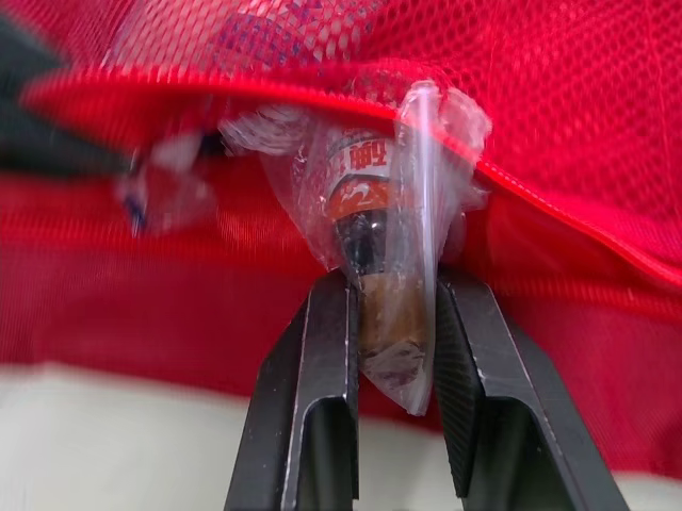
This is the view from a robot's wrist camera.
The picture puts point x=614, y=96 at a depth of 9.6 centimeters.
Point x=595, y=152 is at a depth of 9.3 centimeters.
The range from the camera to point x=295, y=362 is 6.5 centimeters.
